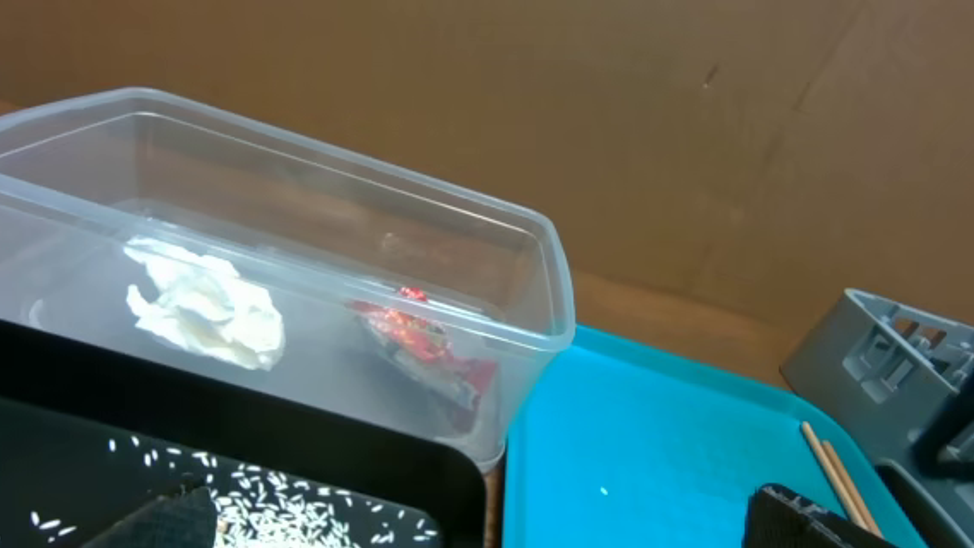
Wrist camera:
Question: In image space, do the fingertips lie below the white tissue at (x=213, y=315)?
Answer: yes

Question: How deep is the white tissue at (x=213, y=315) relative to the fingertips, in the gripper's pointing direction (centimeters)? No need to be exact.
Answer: around 17 centimetres

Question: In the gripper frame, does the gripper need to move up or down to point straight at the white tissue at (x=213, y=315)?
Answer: down

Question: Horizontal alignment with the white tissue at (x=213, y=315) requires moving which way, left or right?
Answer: left

